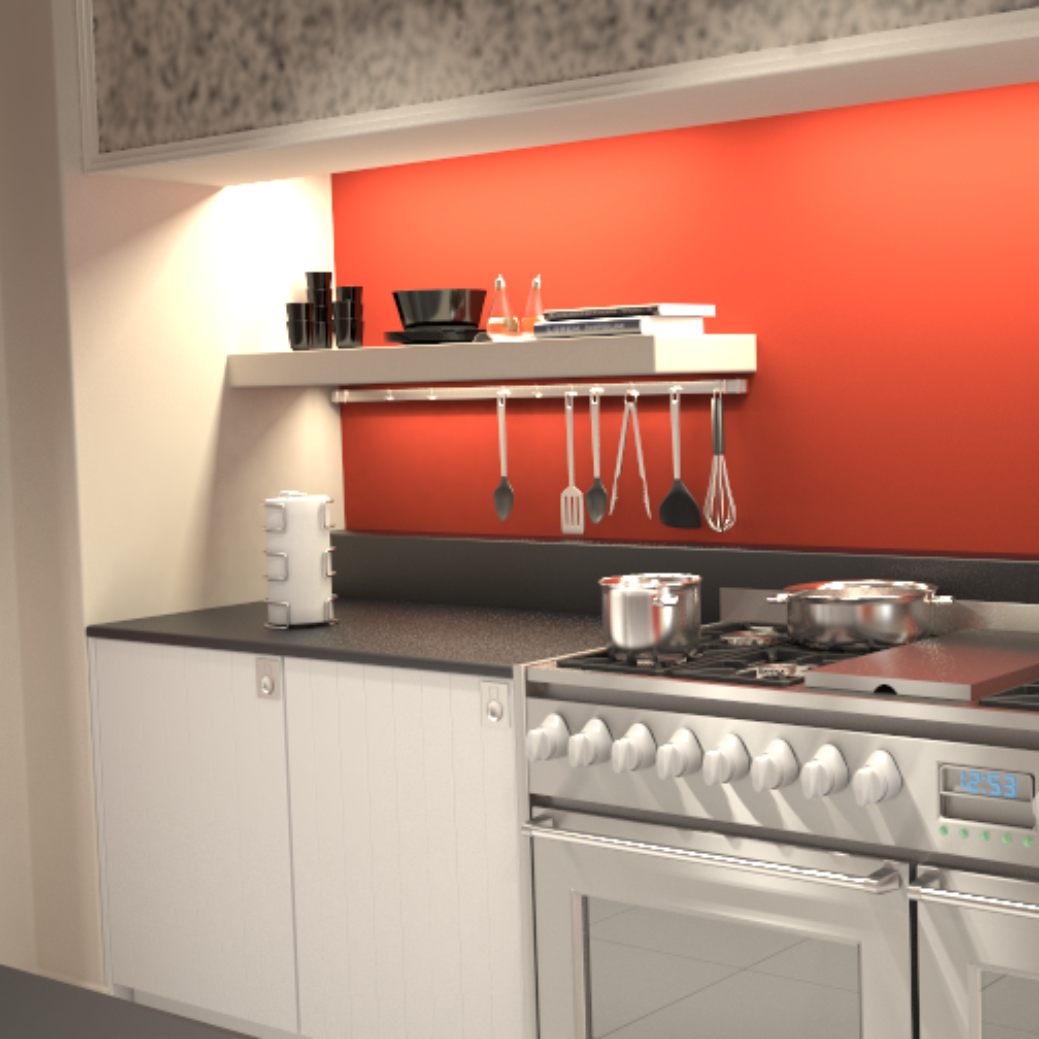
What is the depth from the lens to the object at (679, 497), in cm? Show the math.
Edge pixels: (677, 389), (677, 528)
True span parallel to the image plane ≈ 32.4 cm
Span in the image = 528 − 389 = 139 px
Focal length ≈ 1830 px
Distance from the camera = focal length × true span ÷ span in the image = 1830 × 32.4 ÷ 139 = 426.6 cm
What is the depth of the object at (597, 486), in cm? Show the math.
Edge pixels: (597, 387), (596, 524)
True span parallel to the image plane ≈ 32.6 cm
Span in the image = √((597 − 596)² + (524 − 387)²) = 137 px
Distance from the camera = focal length × true span ÷ span in the image = 1830 × 32.6 ÷ 137 = 435.5 cm
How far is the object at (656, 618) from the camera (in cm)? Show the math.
Edge pixels: (602, 617), (700, 617)
True span parallel to the image plane ≈ 19.1 cm
Span in the image = 700 − 602 = 98 px
Distance from the camera = focal length × true span ÷ span in the image = 1830 × 19.1 ÷ 98 = 356.7 cm
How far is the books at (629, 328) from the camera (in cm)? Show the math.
Edge pixels: (536, 328), (703, 325)
True span parallel to the image plane ≈ 37.3 cm
Span in the image = √((703 − 536)² + (328 − 325)²) = 167 px
Distance from the camera = focal length × true span ÷ span in the image = 1830 × 37.3 ÷ 167 = 408.7 cm
